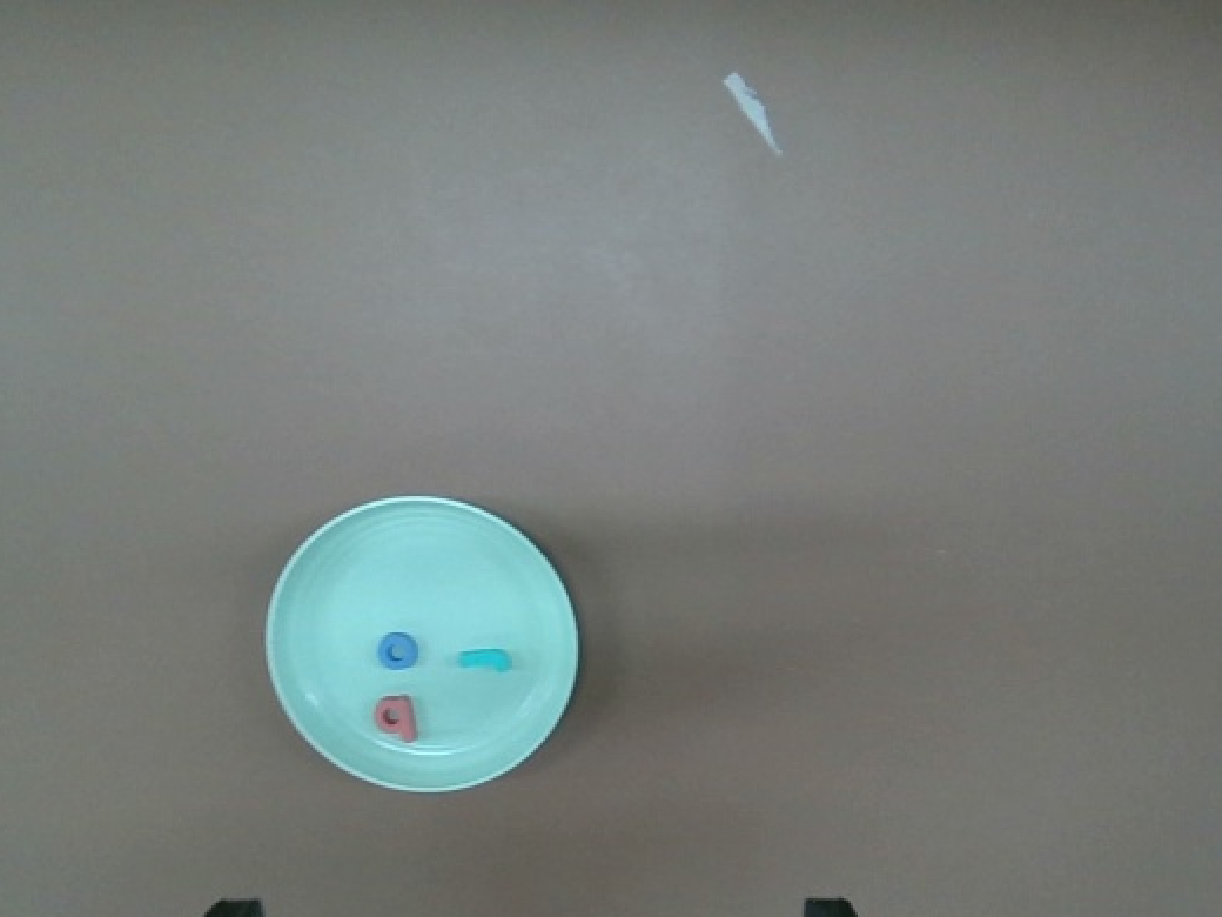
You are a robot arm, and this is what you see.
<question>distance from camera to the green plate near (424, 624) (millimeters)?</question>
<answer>Its depth is about 601 millimeters.</answer>
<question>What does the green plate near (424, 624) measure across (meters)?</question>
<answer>Maybe 0.199 meters.</answer>
